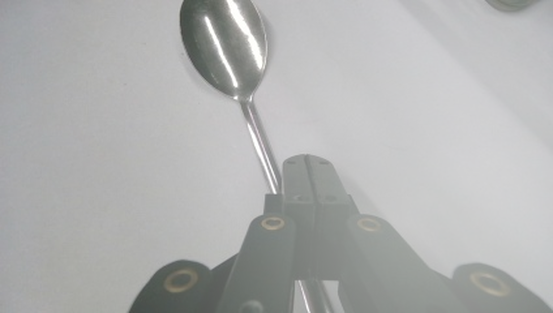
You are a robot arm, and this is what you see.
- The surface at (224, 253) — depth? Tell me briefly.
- About 106 millimetres.
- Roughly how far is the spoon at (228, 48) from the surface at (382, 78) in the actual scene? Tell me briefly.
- Estimated: 66 millimetres.
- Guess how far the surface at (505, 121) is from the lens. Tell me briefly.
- 109 millimetres.
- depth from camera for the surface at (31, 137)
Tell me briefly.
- Roughly 134 millimetres from the viewpoint.
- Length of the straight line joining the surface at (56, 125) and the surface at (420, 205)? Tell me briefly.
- About 164 millimetres apart.
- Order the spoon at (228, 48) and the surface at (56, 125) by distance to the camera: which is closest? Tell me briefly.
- That would be the spoon at (228, 48).
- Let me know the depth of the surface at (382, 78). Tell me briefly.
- Around 121 millimetres.
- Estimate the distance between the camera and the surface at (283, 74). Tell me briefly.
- Looks like 127 millimetres.
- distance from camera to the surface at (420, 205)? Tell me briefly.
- Around 104 millimetres.
